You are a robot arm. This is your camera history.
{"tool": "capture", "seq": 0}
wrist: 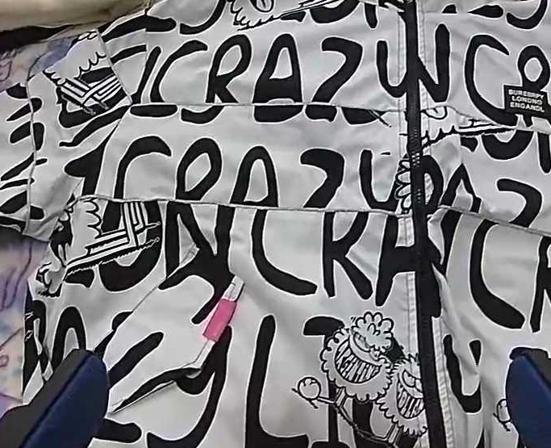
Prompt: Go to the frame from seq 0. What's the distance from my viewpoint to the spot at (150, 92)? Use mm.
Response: about 469 millimetres

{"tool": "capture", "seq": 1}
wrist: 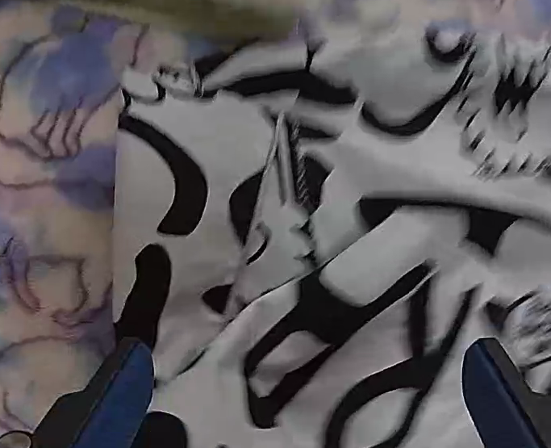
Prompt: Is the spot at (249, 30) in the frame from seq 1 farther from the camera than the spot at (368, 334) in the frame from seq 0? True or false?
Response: false

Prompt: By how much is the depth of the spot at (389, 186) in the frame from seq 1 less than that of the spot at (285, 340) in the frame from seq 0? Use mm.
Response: 129 millimetres

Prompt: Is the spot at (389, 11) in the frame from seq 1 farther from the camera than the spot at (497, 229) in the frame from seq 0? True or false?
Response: false

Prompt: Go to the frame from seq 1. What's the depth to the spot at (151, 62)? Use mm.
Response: about 219 millimetres

